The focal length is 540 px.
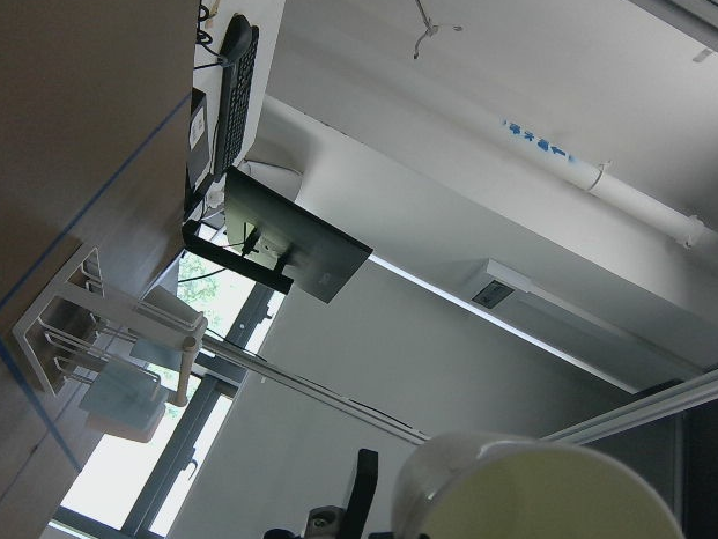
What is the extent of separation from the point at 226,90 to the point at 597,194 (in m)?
1.967

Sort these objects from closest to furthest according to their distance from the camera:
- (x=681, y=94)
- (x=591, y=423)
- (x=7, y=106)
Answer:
(x=7, y=106), (x=591, y=423), (x=681, y=94)

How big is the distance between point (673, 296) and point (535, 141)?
0.981m

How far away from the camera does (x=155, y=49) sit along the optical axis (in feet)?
1.921

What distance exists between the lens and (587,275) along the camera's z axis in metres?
2.552

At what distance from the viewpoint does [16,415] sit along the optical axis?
68.0cm

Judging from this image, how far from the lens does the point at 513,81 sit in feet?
8.752

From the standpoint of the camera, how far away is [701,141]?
2576mm

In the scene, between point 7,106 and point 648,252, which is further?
point 648,252

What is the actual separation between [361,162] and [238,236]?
128.0 centimetres

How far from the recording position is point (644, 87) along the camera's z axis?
246.9cm

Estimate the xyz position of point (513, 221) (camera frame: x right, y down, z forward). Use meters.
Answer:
(0.702, -0.217, 2.438)

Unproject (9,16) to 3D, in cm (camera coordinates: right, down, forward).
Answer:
(-23.6, -17.1, 36.2)

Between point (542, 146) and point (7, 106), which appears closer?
point (7, 106)

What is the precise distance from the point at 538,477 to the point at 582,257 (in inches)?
95.57

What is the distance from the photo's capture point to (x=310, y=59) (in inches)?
97.14

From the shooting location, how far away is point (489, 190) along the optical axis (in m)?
2.463

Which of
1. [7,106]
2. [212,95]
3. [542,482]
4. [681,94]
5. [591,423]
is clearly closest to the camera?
[542,482]

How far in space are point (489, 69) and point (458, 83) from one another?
0.560ft

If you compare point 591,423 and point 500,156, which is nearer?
point 591,423

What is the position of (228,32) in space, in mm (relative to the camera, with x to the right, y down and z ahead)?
(-259, -469, 1070)

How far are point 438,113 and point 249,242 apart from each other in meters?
1.565

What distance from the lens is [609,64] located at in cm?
244.1
